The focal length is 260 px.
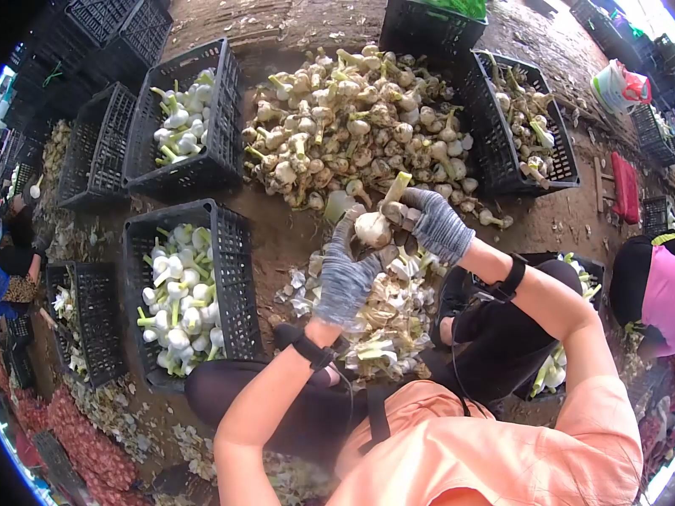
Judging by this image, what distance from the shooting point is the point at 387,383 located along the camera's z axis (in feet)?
2.217

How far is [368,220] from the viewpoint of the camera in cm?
31.7

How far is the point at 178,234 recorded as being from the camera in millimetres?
603

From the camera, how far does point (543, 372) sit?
18.97 inches

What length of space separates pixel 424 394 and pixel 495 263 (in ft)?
0.902

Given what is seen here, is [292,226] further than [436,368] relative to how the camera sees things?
Yes

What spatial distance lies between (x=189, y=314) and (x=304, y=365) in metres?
0.371

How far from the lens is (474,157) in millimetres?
733

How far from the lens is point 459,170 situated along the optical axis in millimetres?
670

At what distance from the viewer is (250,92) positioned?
0.759m

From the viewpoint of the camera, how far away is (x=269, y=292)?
735mm

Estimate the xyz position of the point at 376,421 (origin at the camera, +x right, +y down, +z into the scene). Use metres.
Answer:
(0.065, 0.300, 0.388)

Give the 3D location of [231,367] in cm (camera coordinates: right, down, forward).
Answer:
(-15.6, 16.4, 32.6)

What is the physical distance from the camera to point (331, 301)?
304 mm

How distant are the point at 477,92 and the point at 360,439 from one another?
0.935 metres

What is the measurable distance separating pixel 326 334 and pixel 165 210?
19.53 inches

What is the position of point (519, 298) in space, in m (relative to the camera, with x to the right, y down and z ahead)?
(0.233, 0.059, 0.270)

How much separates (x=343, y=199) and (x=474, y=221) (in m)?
0.428

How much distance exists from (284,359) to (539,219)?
991 millimetres
